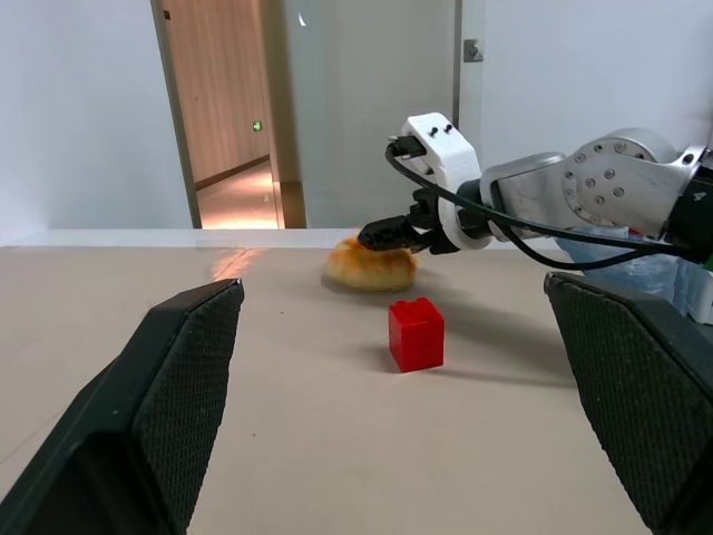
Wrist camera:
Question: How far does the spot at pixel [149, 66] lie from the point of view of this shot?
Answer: ~36.4 inches

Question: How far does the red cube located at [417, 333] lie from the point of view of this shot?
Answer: ~11.4 inches

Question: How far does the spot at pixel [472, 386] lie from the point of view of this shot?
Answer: ~11.1 inches

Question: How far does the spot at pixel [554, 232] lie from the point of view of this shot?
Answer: ~11.3 inches

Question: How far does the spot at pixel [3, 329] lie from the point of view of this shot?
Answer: ~15.4 inches

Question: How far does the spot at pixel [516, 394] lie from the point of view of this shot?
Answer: ~10.7 inches

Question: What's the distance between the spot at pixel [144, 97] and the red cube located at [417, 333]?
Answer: ~34.8 inches

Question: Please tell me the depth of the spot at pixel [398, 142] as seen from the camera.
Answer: ~14.1 inches

